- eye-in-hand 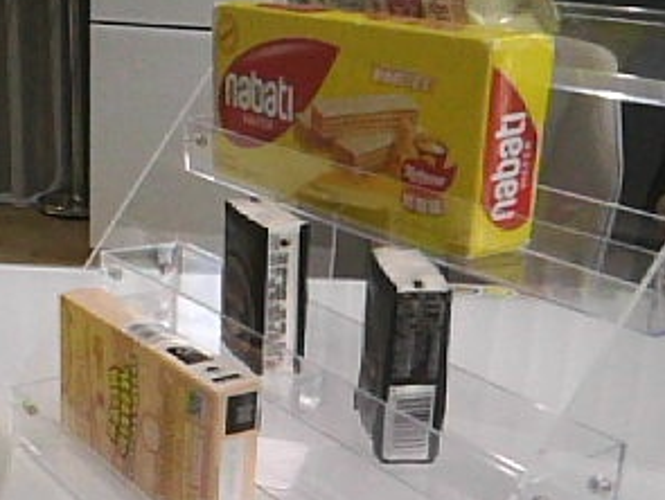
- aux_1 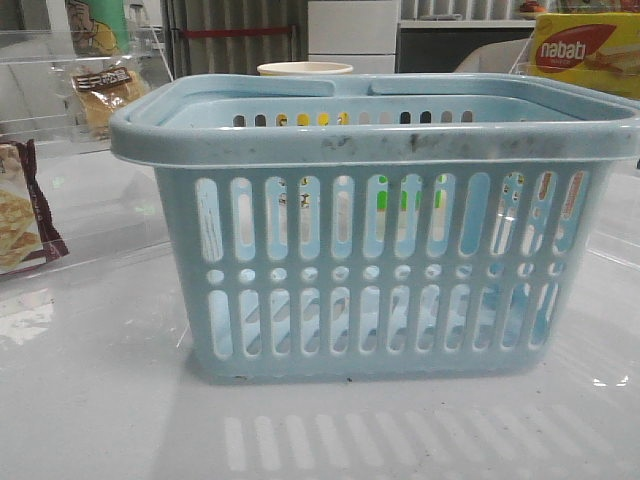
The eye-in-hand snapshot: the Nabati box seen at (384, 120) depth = 19.7 in
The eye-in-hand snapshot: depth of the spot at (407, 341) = 16.7 in
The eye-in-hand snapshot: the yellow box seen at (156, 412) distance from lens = 20.0 in
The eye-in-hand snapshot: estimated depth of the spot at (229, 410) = 18.5 in
